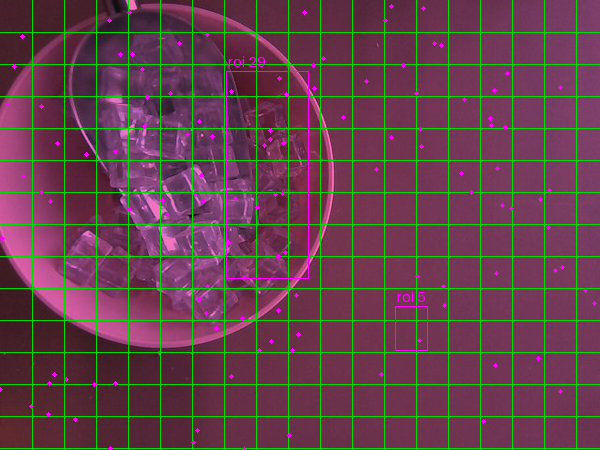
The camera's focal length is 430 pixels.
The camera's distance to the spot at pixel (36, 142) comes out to 0.273 m.
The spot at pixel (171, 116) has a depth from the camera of 0.263 m.
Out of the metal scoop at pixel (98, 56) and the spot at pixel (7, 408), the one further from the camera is the spot at pixel (7, 408).
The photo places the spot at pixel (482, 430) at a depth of 0.358 m.
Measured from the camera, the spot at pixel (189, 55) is 0.260 m away.
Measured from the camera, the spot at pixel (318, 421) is 0.352 m away.
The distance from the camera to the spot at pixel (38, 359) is 0.343 m.
